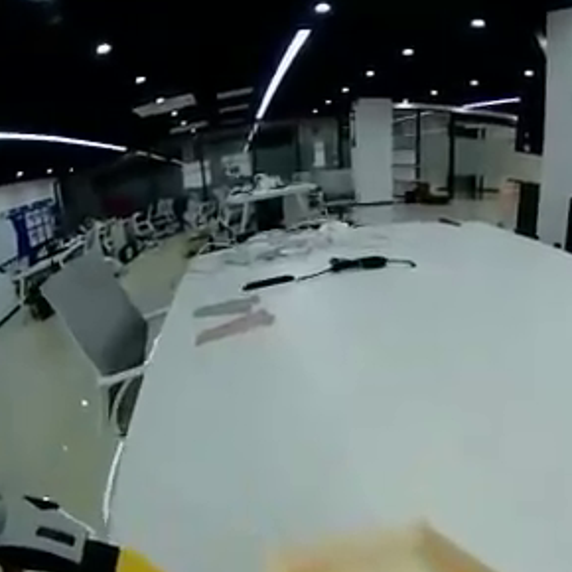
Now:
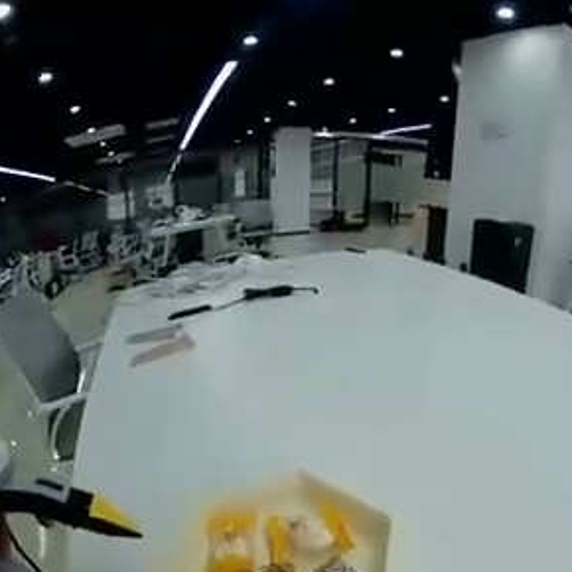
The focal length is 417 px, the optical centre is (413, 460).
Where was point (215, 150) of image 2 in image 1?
[293, 120]
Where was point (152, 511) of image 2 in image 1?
[212, 552]
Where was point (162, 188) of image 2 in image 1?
[239, 157]
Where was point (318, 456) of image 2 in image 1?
[435, 488]
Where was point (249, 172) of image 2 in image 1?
[329, 143]
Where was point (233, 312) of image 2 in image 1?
[318, 284]
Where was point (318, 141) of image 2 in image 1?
[399, 112]
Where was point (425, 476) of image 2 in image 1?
out of view
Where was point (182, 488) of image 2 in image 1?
[252, 521]
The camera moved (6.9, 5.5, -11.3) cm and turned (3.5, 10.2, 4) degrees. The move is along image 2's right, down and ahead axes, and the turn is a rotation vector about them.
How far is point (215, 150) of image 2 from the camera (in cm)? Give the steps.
In image 1: (293, 120)
Lens distortion: too large to triangulate
Depth by eye ≈ 442.0 cm
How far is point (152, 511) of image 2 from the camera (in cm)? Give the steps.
In image 1: (212, 552)
Lens distortion: too large to triangulate
Depth by eye ≈ 39.4 cm
